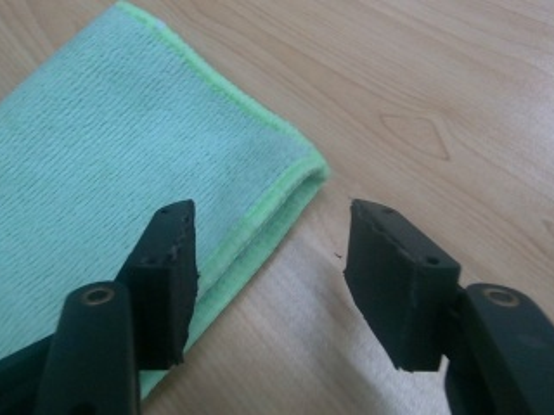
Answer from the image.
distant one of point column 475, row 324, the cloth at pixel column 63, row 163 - The cloth at pixel column 63, row 163
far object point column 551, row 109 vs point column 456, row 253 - Point column 551, row 109
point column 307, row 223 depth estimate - 5.5in
